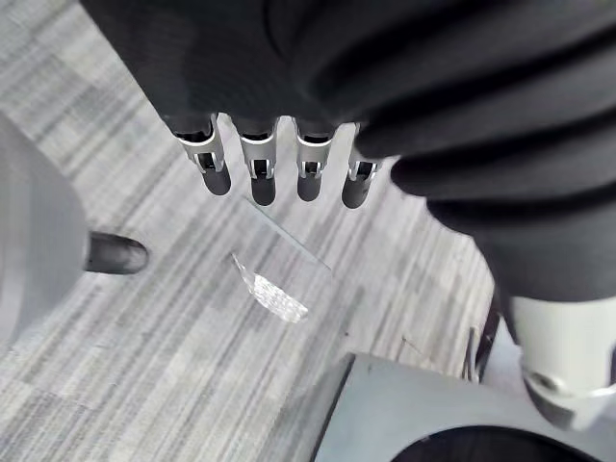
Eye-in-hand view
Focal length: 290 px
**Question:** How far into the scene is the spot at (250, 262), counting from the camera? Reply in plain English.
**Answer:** Around 24.6 in.

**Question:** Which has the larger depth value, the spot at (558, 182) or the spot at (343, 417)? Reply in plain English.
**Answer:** The spot at (343, 417) is the farther one.

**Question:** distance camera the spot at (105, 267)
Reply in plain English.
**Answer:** It's about 16.8 in away.

